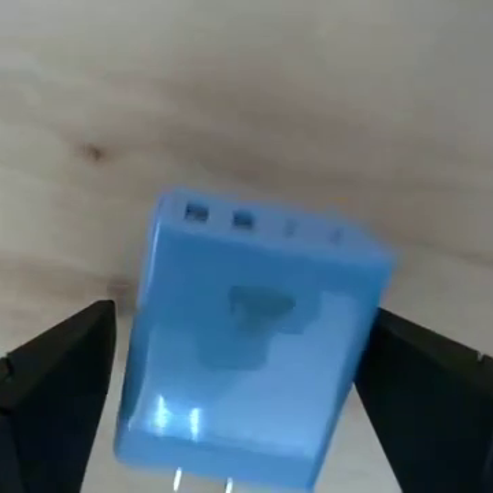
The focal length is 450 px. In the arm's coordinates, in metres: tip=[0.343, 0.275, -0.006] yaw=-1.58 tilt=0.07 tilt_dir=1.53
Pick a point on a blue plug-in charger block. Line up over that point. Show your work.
Blue plug-in charger block: pixel (249, 336)
Going straight down, the gripper lands at: (236, 320)
Error right in the picture ≈ 0.002 m
Error up in the picture ≈ 0.011 m, ignoring height (the point only appears below the landing spot because of the viewpoint)
Picture right, in the arm's axes = (cos(yaw), sin(yaw)) = (cos(-1.58), sin(-1.58)) = (-0.009, -1.000)
Picture up, in the arm's axes = (-sin(yaw), cos(yaw)) = (1.000, -0.009)
Move = error right * picture right + error up * picture up = 0.002 * (-0.009, -1.000) + 0.011 * (1.000, -0.009) = (0.011, -0.002) m
Target = tip + move = (0.343, 0.275) + (0.011, -0.002) = (0.354, 0.273) m
Length of the move = sqrt(0.011^2 + (-0.002)^2) = 0.011 m
Lined up already (within 0.02 m)? 0.011 < 0.02, so yes
